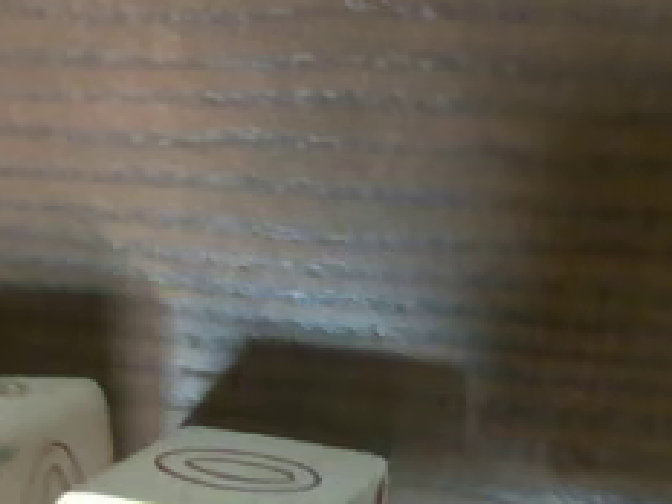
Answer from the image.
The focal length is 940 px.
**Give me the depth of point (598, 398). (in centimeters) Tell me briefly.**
In camera coordinates, point (598, 398) has a depth of 11.3 centimeters.

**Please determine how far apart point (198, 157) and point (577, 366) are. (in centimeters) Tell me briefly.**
Measured in 3D, the distance from point (198, 157) to point (577, 366) is 5.5 centimeters.

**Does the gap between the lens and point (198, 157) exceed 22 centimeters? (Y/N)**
N

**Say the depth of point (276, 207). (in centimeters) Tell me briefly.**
Point (276, 207) has a depth from the camera of 12.3 centimeters.

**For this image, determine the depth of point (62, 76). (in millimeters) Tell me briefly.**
Along the camera's viewing axis, point (62, 76) is 129 millimeters out.

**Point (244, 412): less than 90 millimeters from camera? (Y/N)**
N

